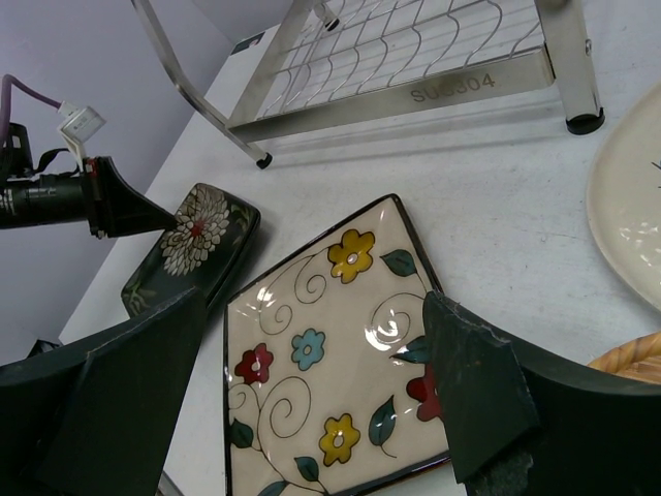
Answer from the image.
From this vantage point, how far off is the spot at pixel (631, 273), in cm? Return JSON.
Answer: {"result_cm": 21.9}
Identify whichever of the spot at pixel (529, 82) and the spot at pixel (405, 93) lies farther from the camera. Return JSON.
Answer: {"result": "spot at pixel (405, 93)"}
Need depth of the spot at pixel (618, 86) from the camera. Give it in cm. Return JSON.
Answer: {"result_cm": 28.5}
